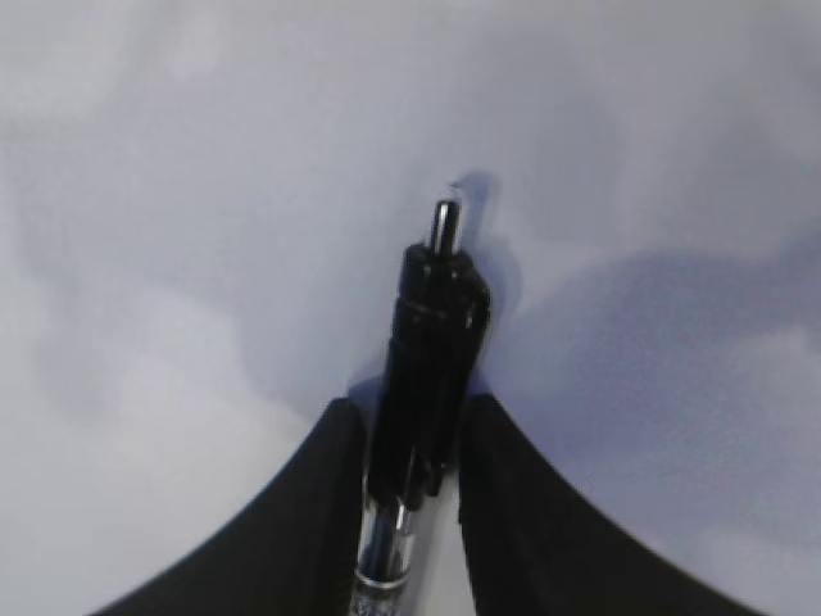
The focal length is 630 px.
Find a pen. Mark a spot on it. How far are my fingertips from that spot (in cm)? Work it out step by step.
Where the fingertips would meet: at (407, 415), depth ≈ 12.1 cm
Pen: at (443, 302), depth ≈ 9.8 cm
Forward = object depth - fingertip depth = 9.8 - 12.1 = -2.3 cm
Right of the fingertips ≈ 0.6 cm
Down from the fingertips ≈ -2.2 cm
Straight-line distance = sqrt(forward^2 + right^2 + down^2) = sqrt((-2.3)^2 + 0.6^2 + (-2.2)^2) = 3.2 cm
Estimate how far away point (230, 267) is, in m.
0.113
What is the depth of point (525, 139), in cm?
9.9
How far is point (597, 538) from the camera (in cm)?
7.3
